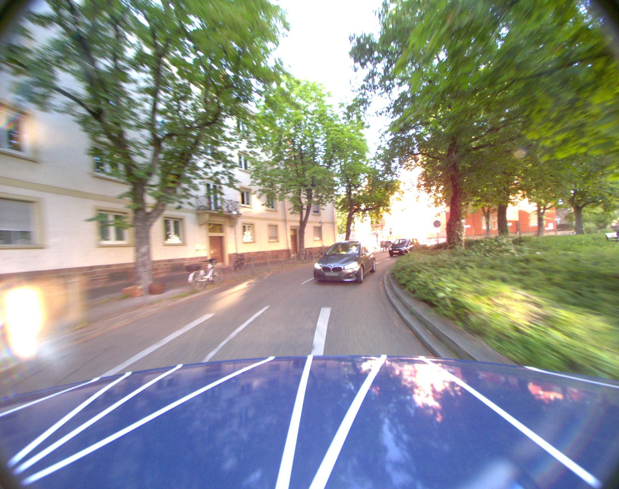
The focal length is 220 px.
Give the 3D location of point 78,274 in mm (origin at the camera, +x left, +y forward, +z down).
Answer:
(9147, 8572, 1076)

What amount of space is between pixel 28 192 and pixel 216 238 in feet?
29.4

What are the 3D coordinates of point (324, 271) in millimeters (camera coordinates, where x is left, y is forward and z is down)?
(-529, 8199, 942)

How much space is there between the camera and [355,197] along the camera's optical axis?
22009 millimetres

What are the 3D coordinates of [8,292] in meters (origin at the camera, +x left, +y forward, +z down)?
(9.56, 6.88, 1.44)

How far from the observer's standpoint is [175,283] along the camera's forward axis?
1045 centimetres

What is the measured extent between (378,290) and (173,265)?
11452 millimetres

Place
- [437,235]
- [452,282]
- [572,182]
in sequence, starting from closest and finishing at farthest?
1. [452,282]
2. [572,182]
3. [437,235]

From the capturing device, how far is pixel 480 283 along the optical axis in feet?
13.4

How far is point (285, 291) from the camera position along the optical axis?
778 centimetres

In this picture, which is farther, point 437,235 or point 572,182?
point 437,235

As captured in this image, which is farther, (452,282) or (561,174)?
(561,174)

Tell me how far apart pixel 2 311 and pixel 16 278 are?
45.0 inches

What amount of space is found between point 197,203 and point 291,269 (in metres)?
7.60

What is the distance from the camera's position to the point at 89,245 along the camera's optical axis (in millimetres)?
9036

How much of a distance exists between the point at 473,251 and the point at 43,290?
50.2 feet

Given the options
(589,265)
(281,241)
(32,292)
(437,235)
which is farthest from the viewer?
(437,235)

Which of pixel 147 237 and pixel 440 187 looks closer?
pixel 147 237

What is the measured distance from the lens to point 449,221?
11.4m

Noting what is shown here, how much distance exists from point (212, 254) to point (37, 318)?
9.85m

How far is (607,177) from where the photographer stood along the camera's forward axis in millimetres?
3063

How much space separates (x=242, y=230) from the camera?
17.7 m

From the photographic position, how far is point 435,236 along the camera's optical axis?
34.3 m
